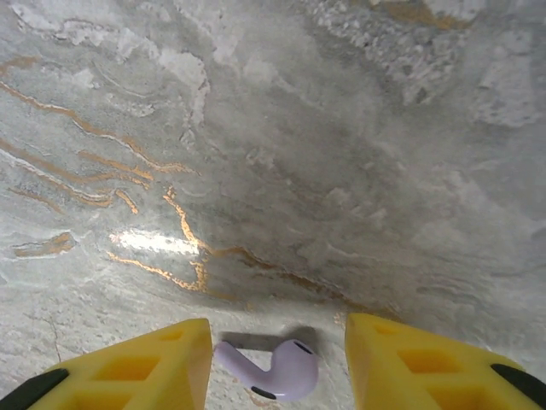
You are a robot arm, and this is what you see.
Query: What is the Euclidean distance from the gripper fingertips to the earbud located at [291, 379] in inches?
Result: about 0.6 inches
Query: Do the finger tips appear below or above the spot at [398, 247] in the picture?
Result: below
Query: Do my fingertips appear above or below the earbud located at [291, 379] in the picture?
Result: above
